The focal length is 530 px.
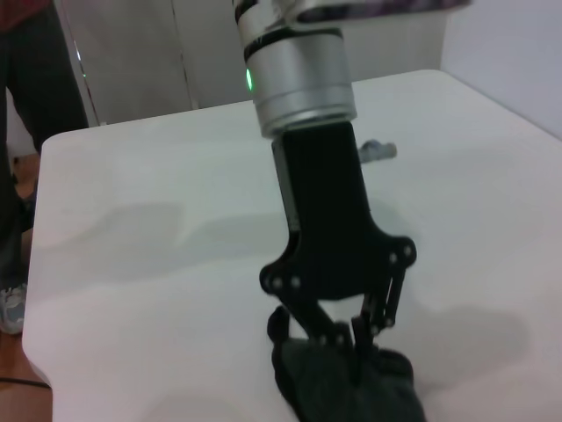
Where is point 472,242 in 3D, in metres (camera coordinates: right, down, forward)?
(0.170, 0.027, 0.488)

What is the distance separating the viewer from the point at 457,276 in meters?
0.451

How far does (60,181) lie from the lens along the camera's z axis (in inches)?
23.44

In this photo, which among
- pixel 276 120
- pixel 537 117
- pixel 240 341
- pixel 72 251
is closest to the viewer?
pixel 276 120

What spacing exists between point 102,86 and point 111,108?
0.092 meters

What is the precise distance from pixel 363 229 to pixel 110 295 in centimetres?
25.9

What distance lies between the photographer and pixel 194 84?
6.892 ft

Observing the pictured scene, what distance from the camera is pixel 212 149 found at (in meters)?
0.646

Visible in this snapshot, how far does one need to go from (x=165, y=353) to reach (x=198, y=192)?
215 mm

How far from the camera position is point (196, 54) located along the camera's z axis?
203.1 cm

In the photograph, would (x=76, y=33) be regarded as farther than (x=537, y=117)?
Yes

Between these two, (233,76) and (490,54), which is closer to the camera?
(490,54)

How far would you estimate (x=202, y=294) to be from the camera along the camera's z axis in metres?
0.443

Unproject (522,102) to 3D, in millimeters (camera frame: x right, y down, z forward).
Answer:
(293, -137, 668)

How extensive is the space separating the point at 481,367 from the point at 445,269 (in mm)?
103

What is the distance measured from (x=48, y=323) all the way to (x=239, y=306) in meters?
0.149

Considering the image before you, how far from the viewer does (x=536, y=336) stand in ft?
1.300

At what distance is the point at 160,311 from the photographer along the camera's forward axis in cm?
42.8

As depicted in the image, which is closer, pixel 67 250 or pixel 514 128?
pixel 67 250

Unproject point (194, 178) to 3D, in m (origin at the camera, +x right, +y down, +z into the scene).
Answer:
(-0.103, -0.038, 0.592)

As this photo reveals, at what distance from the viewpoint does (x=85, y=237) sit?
1.673ft

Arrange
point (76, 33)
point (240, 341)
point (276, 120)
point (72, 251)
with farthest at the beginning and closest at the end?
1. point (76, 33)
2. point (72, 251)
3. point (240, 341)
4. point (276, 120)

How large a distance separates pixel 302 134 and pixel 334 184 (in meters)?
0.030
